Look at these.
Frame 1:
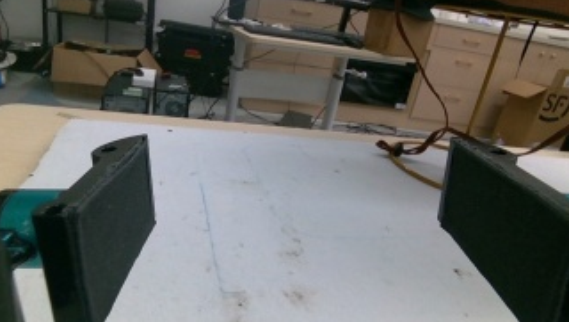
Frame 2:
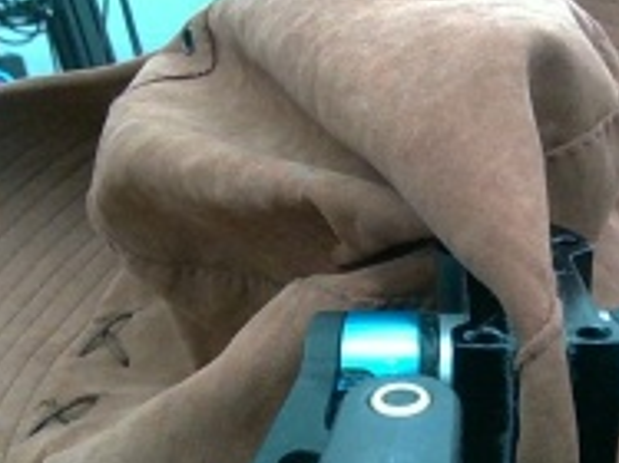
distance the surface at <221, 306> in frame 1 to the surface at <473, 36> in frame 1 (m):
3.2
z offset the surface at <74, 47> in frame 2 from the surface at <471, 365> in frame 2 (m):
1.4
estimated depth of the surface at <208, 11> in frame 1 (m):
3.1
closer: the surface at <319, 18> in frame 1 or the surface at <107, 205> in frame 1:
surface at <107, 205> in frame 1
